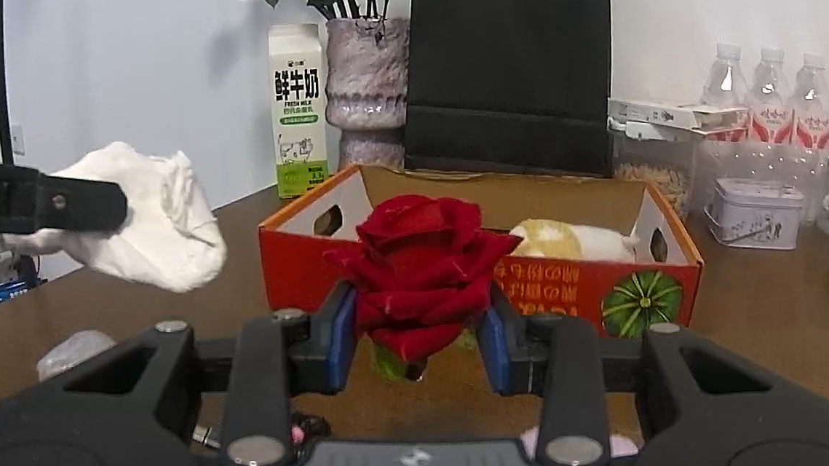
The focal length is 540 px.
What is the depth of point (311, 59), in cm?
70.1
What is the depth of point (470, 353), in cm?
36.4
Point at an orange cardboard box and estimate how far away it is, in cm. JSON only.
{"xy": [620, 298], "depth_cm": 34.6}
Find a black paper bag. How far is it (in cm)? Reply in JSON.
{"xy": [511, 31], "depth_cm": 62.3}
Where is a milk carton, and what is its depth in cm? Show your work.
Position in the image: (297, 54)
Opposite edges: (272, 111), (324, 109)
Size in the image = sqrt((324 - 272)^2 + (111 - 109)^2) = 52 px
Actual size: about 7.1 cm
Depth = focal length * actual size / size in the image = 540 * 7.1 / 52 = 73.7 cm
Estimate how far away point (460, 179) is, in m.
0.590
